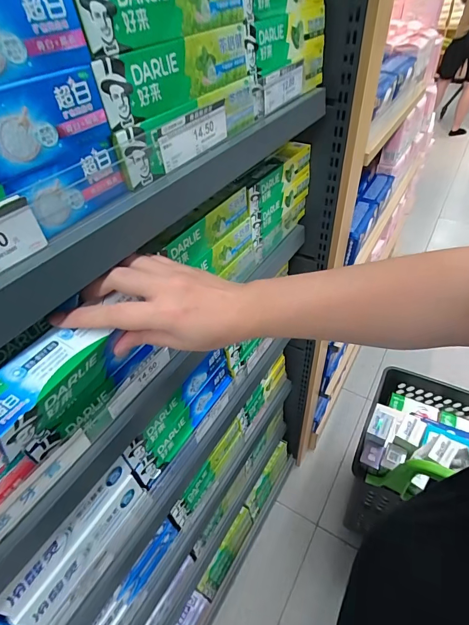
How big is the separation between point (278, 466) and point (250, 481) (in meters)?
0.177

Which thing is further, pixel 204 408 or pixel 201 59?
pixel 204 408

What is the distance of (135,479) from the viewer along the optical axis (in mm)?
522

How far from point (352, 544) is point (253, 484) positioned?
46.2 centimetres

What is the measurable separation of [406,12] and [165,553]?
1.432 m

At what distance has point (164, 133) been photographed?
1.031 ft

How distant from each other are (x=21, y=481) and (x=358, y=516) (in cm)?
113.3

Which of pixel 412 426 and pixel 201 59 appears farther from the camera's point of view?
pixel 412 426

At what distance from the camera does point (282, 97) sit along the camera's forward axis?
0.450 metres

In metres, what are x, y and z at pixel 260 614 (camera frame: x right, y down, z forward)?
(0.080, 0.922, 1.099)

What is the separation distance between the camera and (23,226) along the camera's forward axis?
24.2cm

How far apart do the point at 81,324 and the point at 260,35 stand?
1.188 ft

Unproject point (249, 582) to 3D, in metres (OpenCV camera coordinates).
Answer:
(0.048, 0.863, 1.150)

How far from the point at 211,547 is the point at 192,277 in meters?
0.888

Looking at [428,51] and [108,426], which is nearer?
[108,426]

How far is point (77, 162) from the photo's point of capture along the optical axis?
10.54 inches

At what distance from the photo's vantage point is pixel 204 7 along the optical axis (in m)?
0.318

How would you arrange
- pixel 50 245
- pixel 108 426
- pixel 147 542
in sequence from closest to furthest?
1. pixel 50 245
2. pixel 108 426
3. pixel 147 542

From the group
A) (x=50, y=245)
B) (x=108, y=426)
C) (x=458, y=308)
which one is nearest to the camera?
(x=50, y=245)

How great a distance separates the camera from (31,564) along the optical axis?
400mm

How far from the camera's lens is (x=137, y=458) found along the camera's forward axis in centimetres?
51.3

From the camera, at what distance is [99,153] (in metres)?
0.281

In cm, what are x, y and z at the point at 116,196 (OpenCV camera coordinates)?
(-9.9, -9.8, 30.3)
